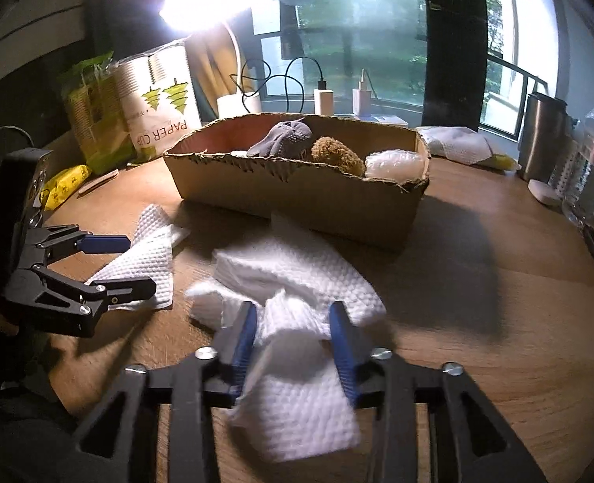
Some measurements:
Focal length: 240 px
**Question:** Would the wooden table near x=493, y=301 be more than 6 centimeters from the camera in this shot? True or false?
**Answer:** True

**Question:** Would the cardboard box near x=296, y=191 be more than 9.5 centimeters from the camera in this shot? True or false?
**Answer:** True

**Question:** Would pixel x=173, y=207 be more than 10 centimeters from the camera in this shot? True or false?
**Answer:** True

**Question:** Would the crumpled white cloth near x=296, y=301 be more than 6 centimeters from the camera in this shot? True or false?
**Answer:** True

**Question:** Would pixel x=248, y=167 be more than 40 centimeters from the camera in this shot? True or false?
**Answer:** False

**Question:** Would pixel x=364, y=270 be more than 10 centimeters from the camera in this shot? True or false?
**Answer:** True

